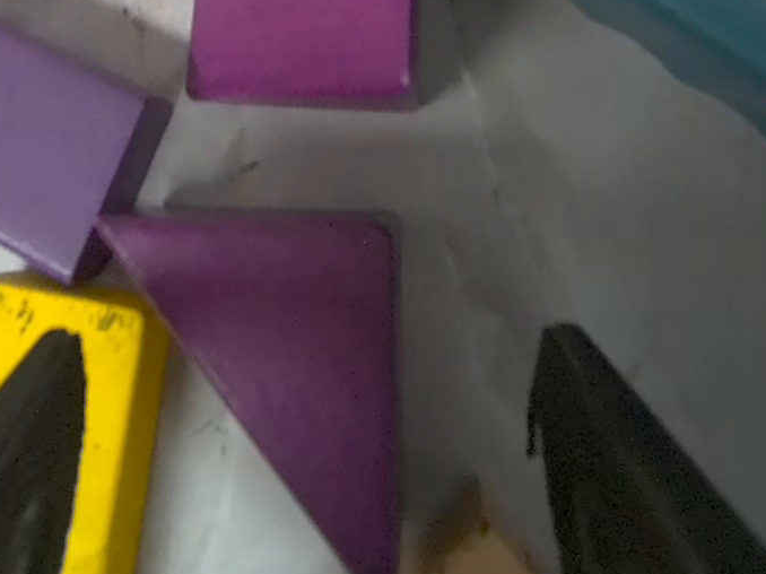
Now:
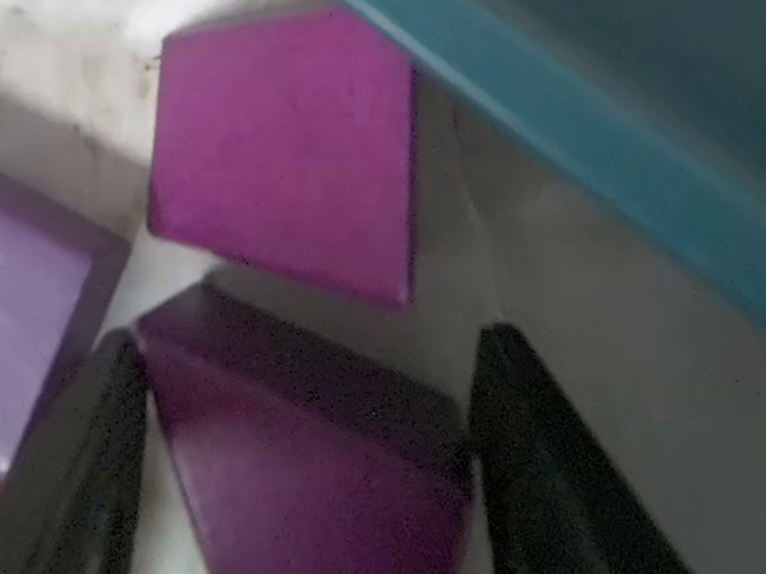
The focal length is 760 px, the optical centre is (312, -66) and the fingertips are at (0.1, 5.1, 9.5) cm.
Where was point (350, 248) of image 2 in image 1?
[361, 55]
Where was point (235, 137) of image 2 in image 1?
out of view
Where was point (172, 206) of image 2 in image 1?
[208, 65]
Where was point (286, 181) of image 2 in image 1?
[307, 17]
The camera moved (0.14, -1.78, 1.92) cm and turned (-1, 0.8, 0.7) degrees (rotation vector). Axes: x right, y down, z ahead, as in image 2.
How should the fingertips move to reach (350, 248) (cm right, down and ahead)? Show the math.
Same point in image 1: (361, 55)
Lens distortion: small
Without the rotation = (361, 55) rotated by (1, -0.8, -0.7) degrees = (352, 41)
Disparity in y = 41 - 248 = -207 px
Pixels from centre = 41 - (-66) = 107 px
Depth = (focal length * move down - pixels from centre * move ahead) / disparity = (760 * (-1.78) - 107 * 1.92) / (-207) = (-1352.8 - 205.44) / (-207) = -1558.24 / (-207) = 7.5 cm
Right of the camera ~ 0.4 cm
Down from the camera ~ 2.9 cm
From the fingertips = (right, down, depth) - fingertips = (0.4, 2.9, 7.5) - (0.1, 5.1, 9.5) = (0.3, -2.2, -2.0) cm
Would closing now pinch that exact spot? no
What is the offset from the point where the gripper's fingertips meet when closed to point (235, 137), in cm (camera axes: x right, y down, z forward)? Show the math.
Same point in image 1: out of view, so can't triangulate
Estimated depth ~ 10.0 cm
Right of the camera ~ -1.0 cm
Down from the camera ~ 2.5 cm
From the fingertips = (right, down, depth) - fingertips = (-1.0, 2.5, 10.0) - (0.1, 5.1, 9.5) = (-1.1, -2.6, 0.5) cm
Would closing now pinch that exact spot? no
